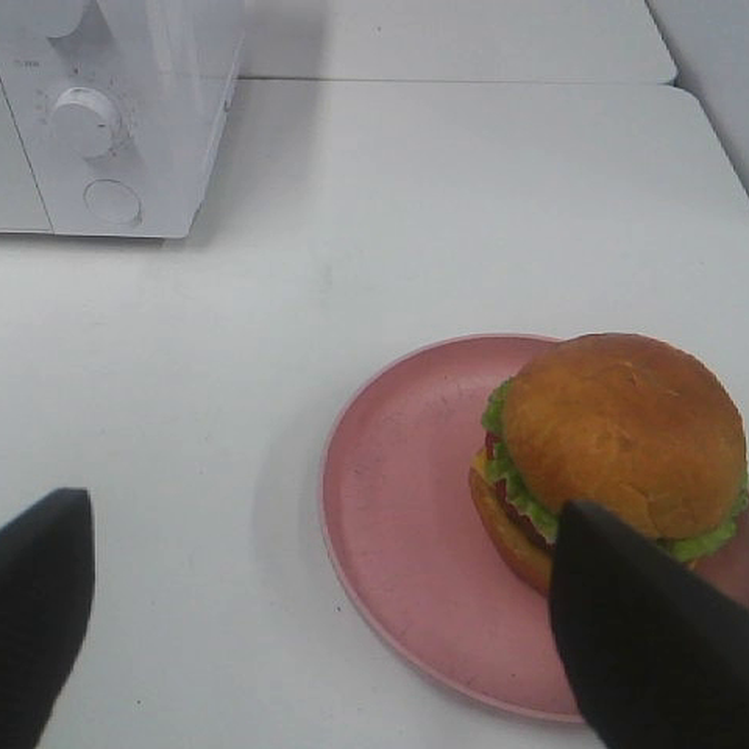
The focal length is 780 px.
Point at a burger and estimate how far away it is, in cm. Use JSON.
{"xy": [621, 437], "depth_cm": 29.5}
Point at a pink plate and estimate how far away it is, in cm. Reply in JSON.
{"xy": [403, 531], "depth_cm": 36.9}
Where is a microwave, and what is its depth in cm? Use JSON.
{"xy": [36, 110], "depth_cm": 46.1}
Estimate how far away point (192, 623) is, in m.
0.368
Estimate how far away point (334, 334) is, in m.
0.487
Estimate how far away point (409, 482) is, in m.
0.387
